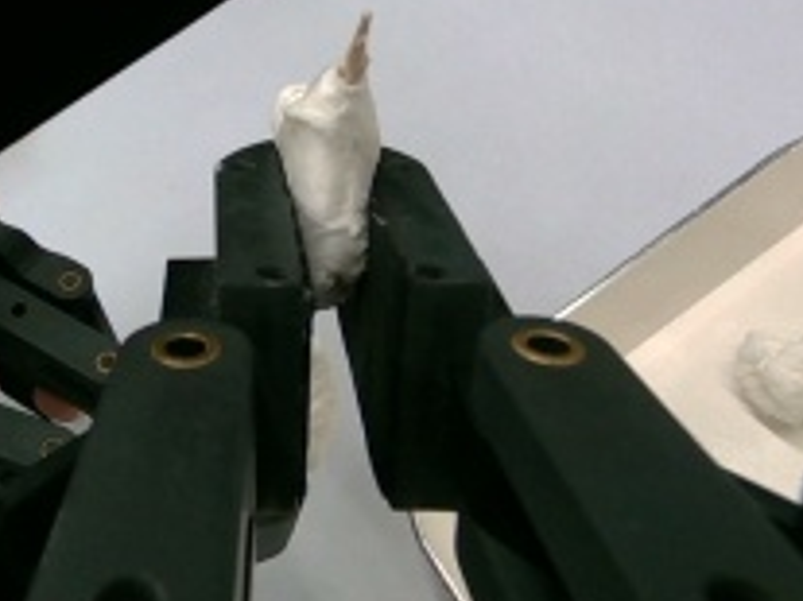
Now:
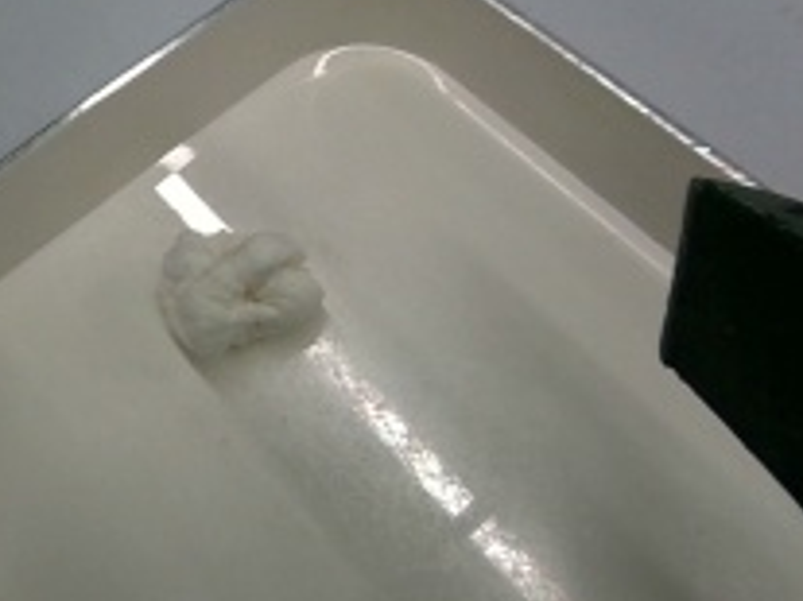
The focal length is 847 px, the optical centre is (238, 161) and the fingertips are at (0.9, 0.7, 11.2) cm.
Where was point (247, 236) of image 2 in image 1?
out of view
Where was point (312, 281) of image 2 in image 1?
out of view
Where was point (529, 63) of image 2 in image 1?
out of view
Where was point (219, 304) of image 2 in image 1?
[799, 373]
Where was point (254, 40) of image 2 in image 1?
[788, 193]
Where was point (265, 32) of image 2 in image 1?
[798, 187]
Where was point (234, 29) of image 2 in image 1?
[771, 184]
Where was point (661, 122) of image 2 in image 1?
out of view
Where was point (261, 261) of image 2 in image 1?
out of view
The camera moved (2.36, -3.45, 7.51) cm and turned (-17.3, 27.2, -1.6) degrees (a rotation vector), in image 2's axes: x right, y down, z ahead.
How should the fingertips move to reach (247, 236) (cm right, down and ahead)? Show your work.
Same point in image 1: out of view, so can't triangulate
Depth by eye ≈ 13.6 cm
Right of the camera = (x - centre x) × depth / focal length = (247 - 238) × 13.6 / 847 = 0.1 cm
Down from the camera = (y - centre y) × depth / focal length = (236 - 161) × 13.6 / 847 = 1.2 cm
From the fingertips = (right, down, depth) - fingertips = (0.1, 1.2, 13.6) - (0.9, 0.7, 11.2) = (-0.8, 0.5, 2.4) cm
Between the fingers? no
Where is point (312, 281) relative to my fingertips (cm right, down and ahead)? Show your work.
Same point in image 1: out of view, so can't triangulate
Depth by eye ≈ 13.1 cm
Right of the camera = (x - centre x) × depth / focal length = (312 - 238) × 13.1 / 847 = 1.1 cm
Down from the camera = (y - centre y) × depth / focal length = (281 - 161) × 13.1 / 847 = 1.9 cm
From the fingertips = (right, down, depth) - fingertips = (1.1, 1.9, 13.1) - (0.9, 0.7, 11.2) = (0.2, 1.2, 1.9) cm
Between the fingers? maybe
